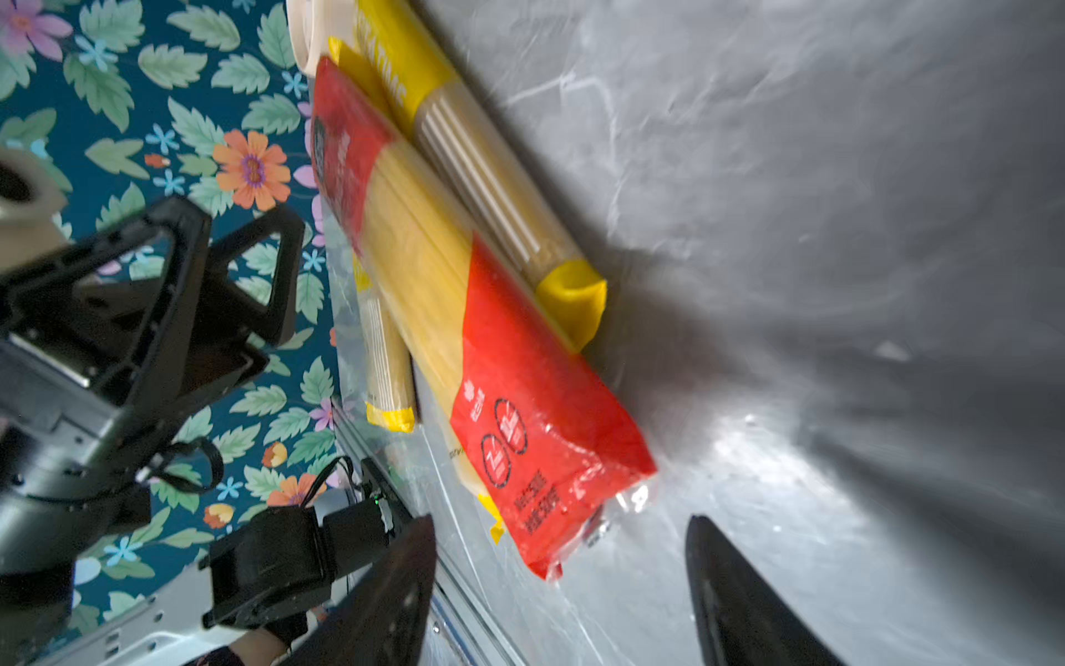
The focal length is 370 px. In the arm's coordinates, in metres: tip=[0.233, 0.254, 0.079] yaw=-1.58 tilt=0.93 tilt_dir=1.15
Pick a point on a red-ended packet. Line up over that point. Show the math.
Red-ended packet: pixel (549, 435)
Where the gripper would land: (552, 533)
Error right in the picture ~ -0.020 m
Error up in the picture ~ 0.013 m
Picture right, in the arm's axes = (cos(yaw), sin(yaw)) = (cos(-1.58), sin(-1.58)) = (-0.009, -1.000)
Picture up, in the arm's axes = (-sin(yaw), cos(yaw)) = (1.000, -0.009)
Move = error right * picture right + error up * picture up = -0.020 * (-0.009, -1.000) + 0.013 * (1.000, -0.009) = (0.013, 0.020) m
Goal = tip + move = (0.233, 0.254) + (0.013, 0.020) = (0.246, 0.274) m
Length of the move = sqrt(0.013**2 + 0.020**2) = 0.024 m
Lined up to begin with (within 0.02 m)? 0.024 >= 0.02, so no
